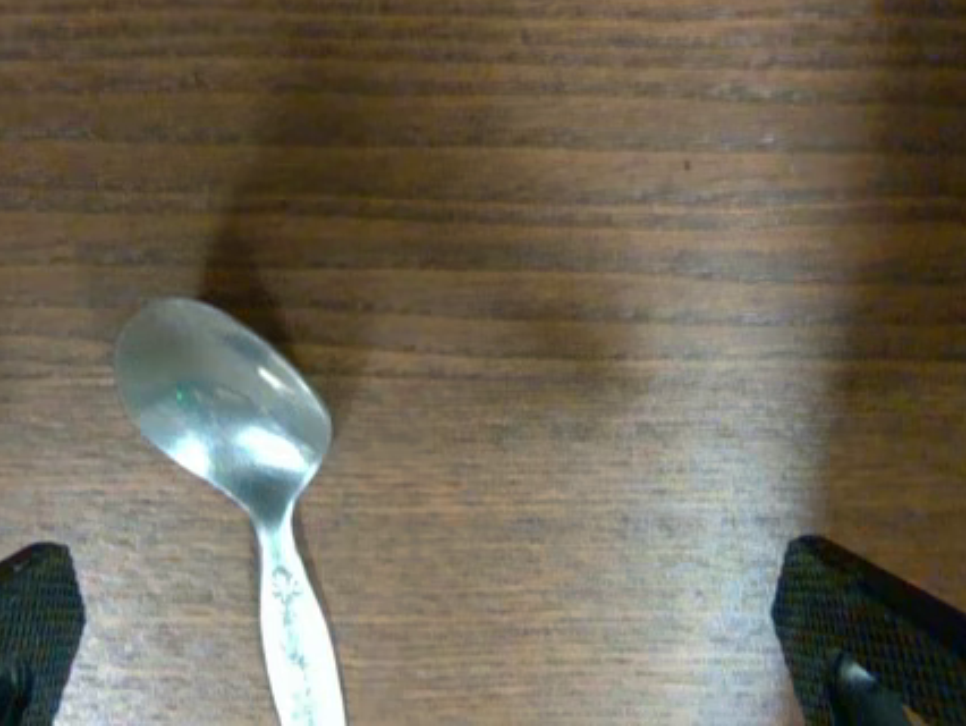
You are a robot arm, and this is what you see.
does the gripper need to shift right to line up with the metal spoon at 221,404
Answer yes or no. no
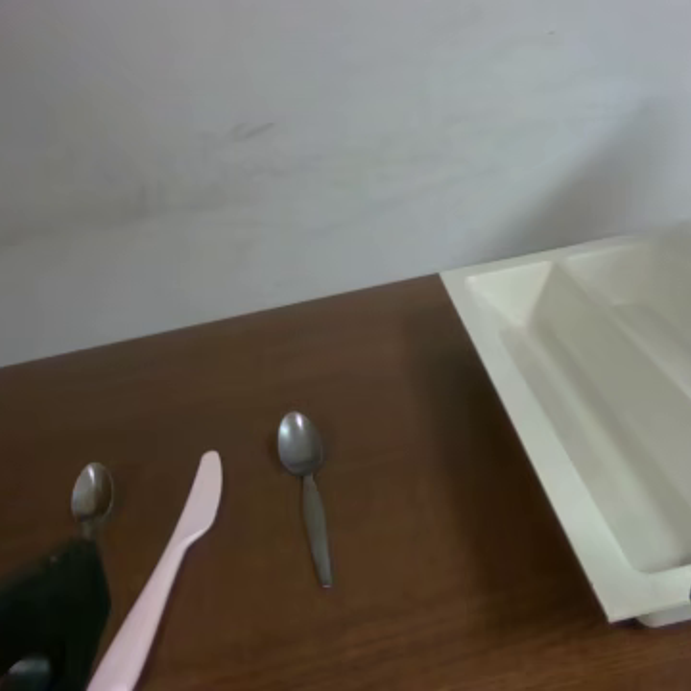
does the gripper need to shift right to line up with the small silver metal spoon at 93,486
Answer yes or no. no
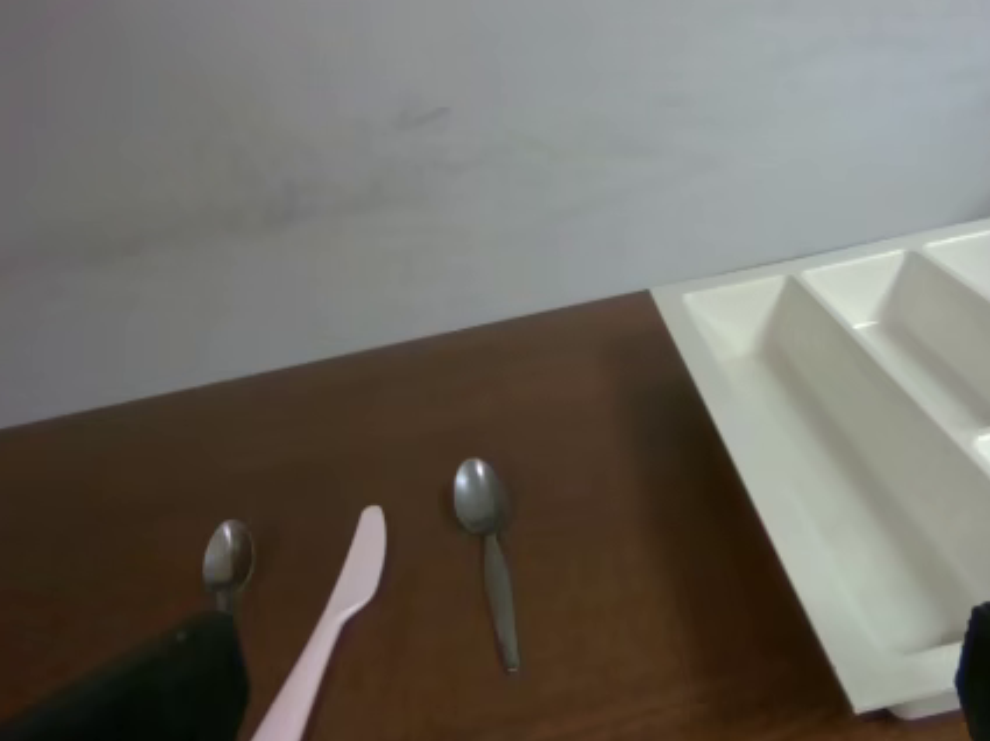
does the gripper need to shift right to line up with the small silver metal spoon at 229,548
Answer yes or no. no
